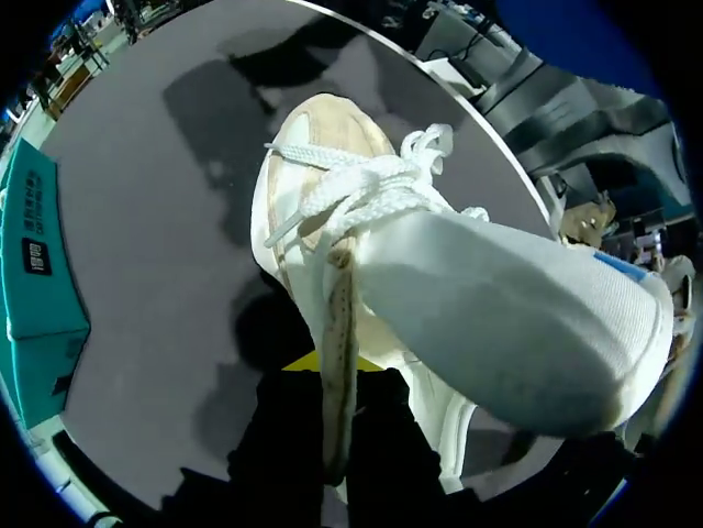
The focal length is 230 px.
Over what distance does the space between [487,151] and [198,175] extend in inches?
15.15

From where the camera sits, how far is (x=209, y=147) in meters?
0.20

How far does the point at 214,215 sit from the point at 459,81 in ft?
3.03

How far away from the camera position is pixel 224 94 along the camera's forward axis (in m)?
0.21

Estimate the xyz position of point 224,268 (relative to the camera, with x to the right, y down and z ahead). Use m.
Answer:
(-0.109, 0.005, 0.192)

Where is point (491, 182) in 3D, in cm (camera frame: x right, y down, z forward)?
(20.7, -11.5, 26.6)

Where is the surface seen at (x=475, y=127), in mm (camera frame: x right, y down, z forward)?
(205, -214, 277)

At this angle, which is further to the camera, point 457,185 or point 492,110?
point 492,110

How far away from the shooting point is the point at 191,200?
0.19m

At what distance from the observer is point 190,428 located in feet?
0.53

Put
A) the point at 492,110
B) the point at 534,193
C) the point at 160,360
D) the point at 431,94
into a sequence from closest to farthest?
the point at 160,360 → the point at 431,94 → the point at 534,193 → the point at 492,110

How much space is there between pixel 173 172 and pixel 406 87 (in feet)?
1.08

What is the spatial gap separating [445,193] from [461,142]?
10.1 centimetres

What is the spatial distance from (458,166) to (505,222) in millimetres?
103

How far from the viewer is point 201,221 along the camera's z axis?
0.630 ft

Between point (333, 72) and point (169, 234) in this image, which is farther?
point (333, 72)

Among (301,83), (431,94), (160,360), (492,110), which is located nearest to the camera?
(160,360)

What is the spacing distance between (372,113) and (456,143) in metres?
0.12

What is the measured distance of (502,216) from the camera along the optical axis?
0.26 meters

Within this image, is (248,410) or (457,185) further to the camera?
(457,185)

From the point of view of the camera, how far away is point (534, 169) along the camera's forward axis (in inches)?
18.84

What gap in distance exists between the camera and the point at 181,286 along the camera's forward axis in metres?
0.18

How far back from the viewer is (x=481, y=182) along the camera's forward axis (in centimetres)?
26.1
